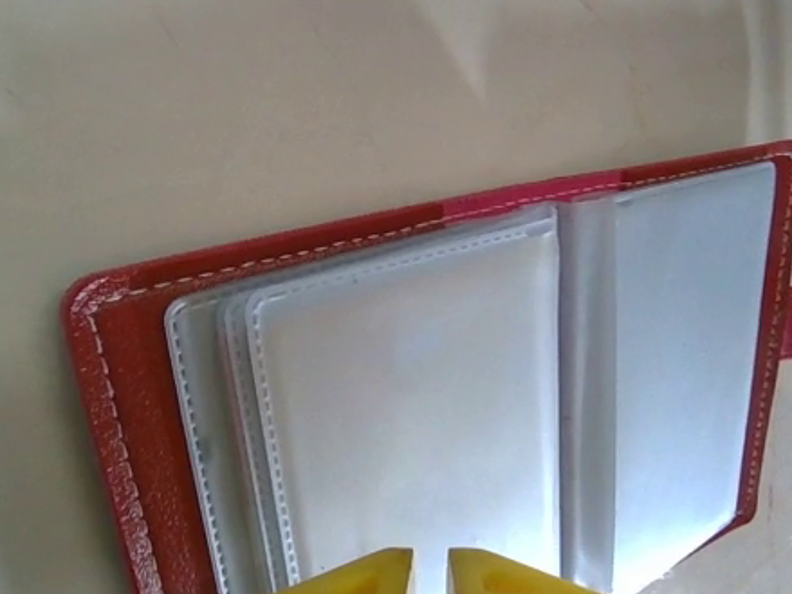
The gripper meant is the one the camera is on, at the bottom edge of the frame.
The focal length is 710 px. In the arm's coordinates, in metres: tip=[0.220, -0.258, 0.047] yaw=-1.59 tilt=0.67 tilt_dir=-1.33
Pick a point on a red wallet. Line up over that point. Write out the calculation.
Red wallet: at (116, 307)
Where the gripper would land: (346, 514)
Error right in the picture ≈ -0.028 m
Error up in the picture ≈ 0.037 m
Picture right, in the arm's axes = (cos(yaw), sin(yaw)) = (cos(-1.59), sin(-1.59)) = (-0.019, -1.000)
Picture up, in the arm's axes = (-sin(yaw), cos(yaw)) = (1.000, -0.019)
Move = error right * picture right + error up * picture up = -0.028 * (-0.019, -1.000) + 0.037 * (1.000, -0.019) = (0.038, 0.027) m
Goal = tip + move = (0.220, -0.258) + (0.038, 0.027) = (0.258, -0.231) m
Distance to move = sqrt(0.038^2 + 0.027^2) = 0.047 m
Lined up already (within 0.02 m)? 0.047 >= 0.02, so no
